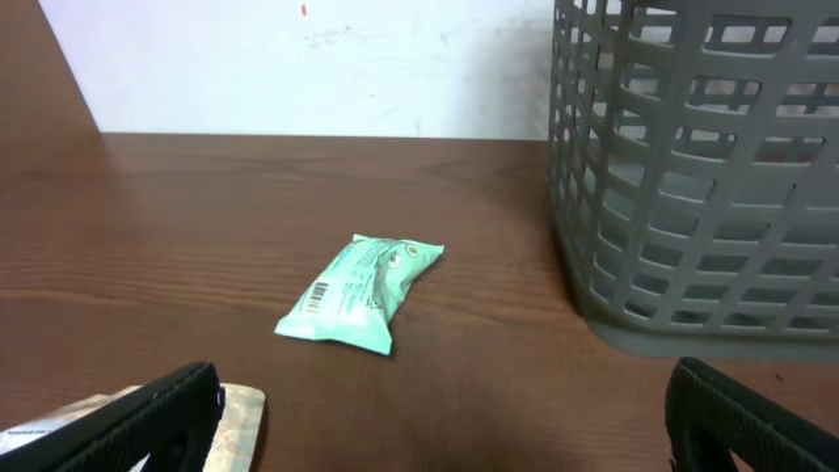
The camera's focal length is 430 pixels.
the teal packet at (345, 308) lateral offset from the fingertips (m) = 0.052 left
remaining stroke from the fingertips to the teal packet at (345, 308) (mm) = 171
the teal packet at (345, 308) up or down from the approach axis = down
